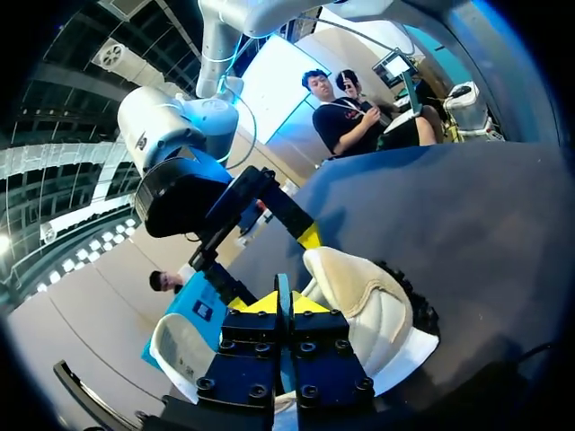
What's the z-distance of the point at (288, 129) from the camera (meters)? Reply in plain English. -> The estimated depth of the point at (288, 129) from the camera is 1.833 meters.
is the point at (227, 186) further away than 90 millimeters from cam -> yep
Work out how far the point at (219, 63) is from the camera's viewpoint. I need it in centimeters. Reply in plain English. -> The point at (219, 63) sits 36.9 centimeters from the camera.
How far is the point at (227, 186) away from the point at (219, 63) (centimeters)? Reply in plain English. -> The vector from the point at (227, 186) to the point at (219, 63) has a length of 46.8 centimeters.
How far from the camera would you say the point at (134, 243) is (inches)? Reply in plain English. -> Looking through the camera, the point at (134, 243) is about 75.4 inches away.
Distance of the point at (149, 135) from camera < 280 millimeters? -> yep
